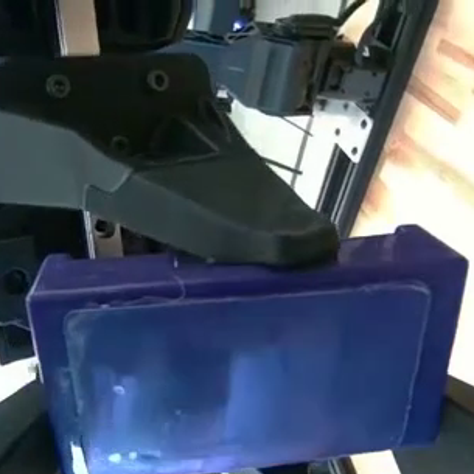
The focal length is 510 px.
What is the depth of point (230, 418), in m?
0.078
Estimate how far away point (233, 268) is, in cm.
7.5
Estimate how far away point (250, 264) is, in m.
0.075
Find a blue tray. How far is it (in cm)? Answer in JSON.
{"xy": [227, 367], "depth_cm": 7.4}
